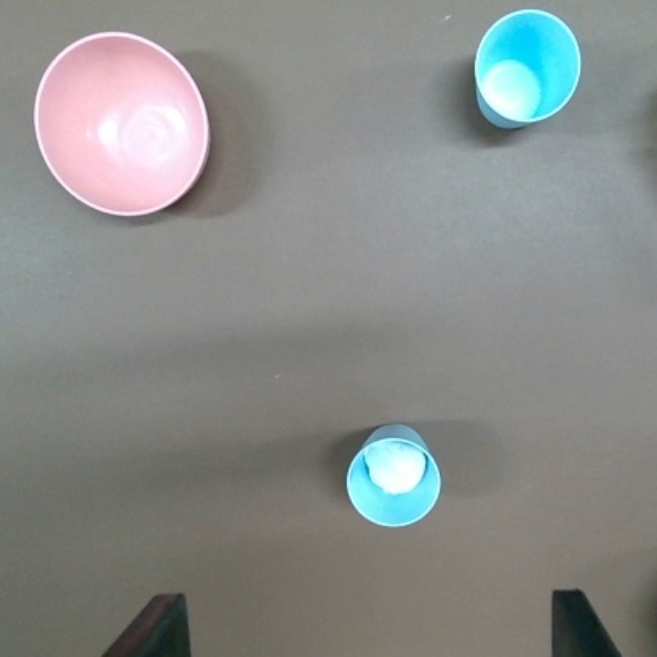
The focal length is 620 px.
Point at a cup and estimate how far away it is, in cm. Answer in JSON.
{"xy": [528, 53], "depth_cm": 51.2}
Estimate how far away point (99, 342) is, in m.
0.573
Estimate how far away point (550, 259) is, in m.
0.558
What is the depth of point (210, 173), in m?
0.544
